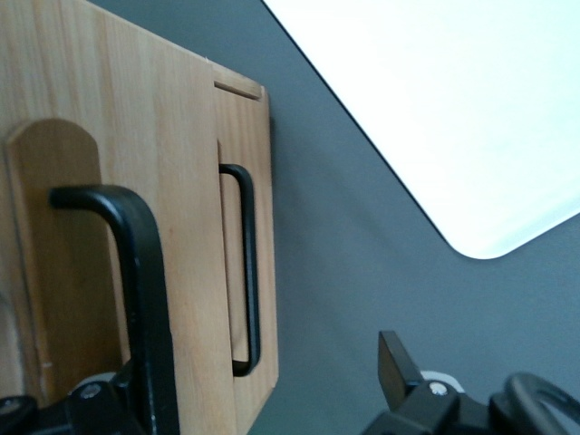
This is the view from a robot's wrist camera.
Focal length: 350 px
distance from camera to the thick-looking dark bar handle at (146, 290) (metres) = 0.12
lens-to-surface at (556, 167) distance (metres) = 0.30
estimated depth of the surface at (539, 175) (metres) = 0.31
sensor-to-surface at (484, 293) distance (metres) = 0.34
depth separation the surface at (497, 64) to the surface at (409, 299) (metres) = 0.06
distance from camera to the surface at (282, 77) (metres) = 0.37
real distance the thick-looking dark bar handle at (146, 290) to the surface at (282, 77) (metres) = 0.31
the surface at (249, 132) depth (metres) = 0.33
